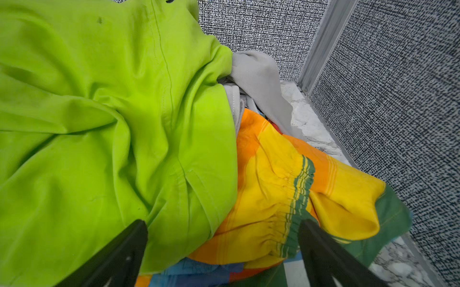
Q1. For this frame, decide whether the end effector is aligned with the cloth at pixel (118, 139) to within 50 mm. True or false?
A1. false

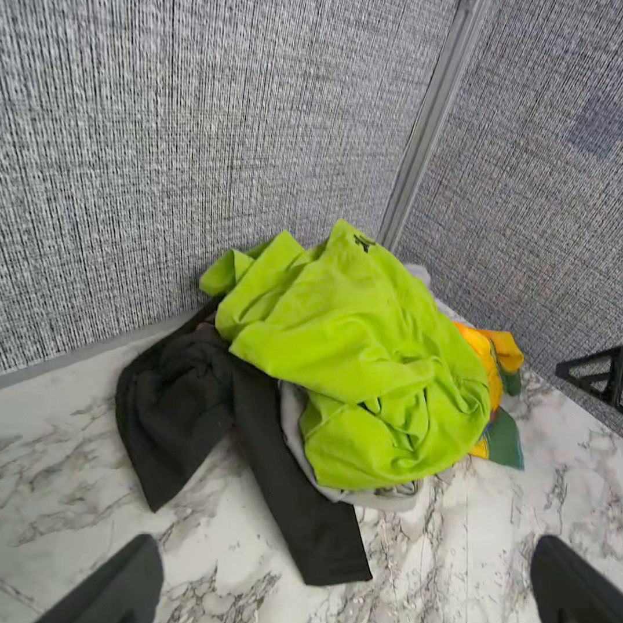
Q2. For this frame, decide whether the end effector is aligned with the cloth at pixel (327, 314) to within 40 mm. True or false?
A2. false

